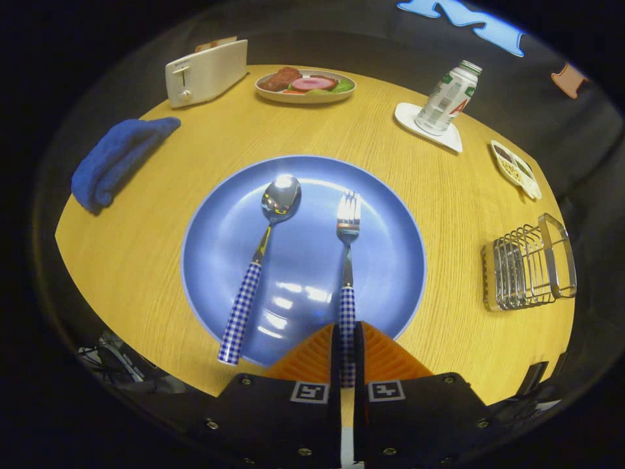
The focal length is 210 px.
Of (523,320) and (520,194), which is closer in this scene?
(523,320)

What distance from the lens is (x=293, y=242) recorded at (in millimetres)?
187

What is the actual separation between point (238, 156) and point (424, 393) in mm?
297

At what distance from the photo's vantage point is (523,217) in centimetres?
24.5

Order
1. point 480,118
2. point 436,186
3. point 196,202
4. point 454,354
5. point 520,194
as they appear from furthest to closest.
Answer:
point 480,118
point 520,194
point 436,186
point 196,202
point 454,354

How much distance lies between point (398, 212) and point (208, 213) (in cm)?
17.7

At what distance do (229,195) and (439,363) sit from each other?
0.275 m

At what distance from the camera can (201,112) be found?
304mm

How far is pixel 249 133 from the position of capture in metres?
0.267

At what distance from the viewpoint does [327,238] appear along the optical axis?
191mm

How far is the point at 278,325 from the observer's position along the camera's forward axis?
0.154 metres

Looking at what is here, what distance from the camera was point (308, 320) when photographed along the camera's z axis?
157 mm

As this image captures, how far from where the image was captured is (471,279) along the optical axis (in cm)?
18.6

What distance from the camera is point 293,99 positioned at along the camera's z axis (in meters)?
0.291

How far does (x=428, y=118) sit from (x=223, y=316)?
43.0cm

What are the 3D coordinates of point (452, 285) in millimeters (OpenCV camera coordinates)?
(144, 61, 182)

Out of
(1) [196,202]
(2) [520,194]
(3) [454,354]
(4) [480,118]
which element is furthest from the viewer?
(4) [480,118]

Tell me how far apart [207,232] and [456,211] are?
28.3cm

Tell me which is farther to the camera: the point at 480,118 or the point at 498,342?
the point at 480,118

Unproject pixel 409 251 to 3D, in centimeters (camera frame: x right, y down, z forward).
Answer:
(8.7, 1.8, 17.8)

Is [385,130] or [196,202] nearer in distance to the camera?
[196,202]

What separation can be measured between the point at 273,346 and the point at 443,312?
0.535ft

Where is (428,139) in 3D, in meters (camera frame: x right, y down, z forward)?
(0.193, -0.197, 0.298)
